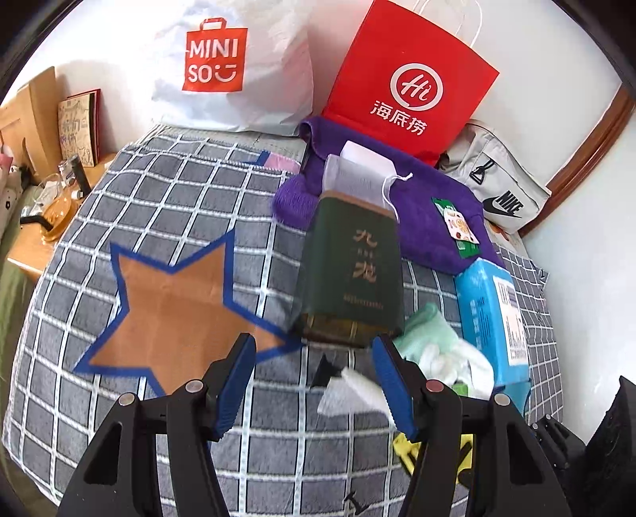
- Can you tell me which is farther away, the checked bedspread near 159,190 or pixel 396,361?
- The checked bedspread near 159,190 is deeper.
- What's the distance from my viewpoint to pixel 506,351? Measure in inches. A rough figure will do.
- Estimated at 8 inches.
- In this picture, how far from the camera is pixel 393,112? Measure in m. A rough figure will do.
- It's roughly 0.31 meters from the lens.
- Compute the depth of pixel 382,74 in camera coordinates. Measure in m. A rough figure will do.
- About 0.26 meters from the camera.
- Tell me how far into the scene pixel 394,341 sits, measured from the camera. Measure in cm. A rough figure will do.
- It's about 21 centimeters away.
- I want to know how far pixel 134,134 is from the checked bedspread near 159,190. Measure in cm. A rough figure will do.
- 43 centimeters or so.
